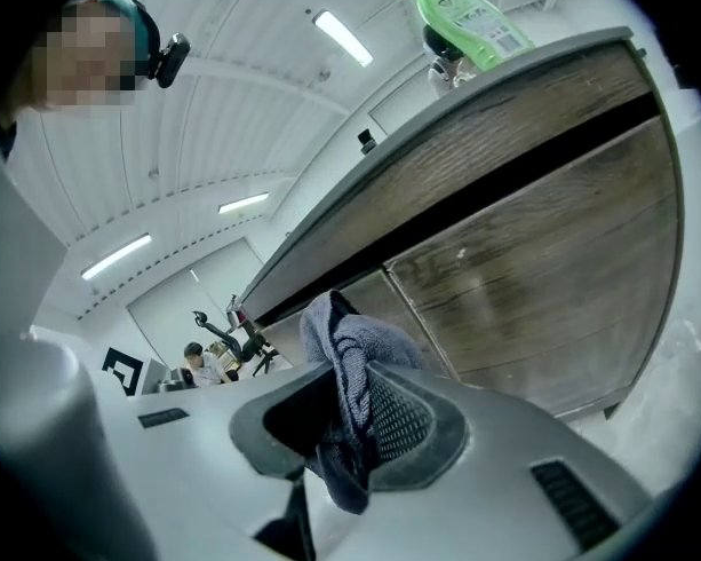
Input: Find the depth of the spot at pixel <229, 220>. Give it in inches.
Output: around 144.2 inches
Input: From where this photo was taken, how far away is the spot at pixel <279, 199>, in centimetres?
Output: around 432.1 centimetres
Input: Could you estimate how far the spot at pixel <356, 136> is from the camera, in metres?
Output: around 2.904 metres
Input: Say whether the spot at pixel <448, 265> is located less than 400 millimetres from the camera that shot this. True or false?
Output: true
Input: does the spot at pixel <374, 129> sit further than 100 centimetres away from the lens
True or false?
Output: true
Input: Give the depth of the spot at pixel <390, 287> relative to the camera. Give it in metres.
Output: around 0.189 metres
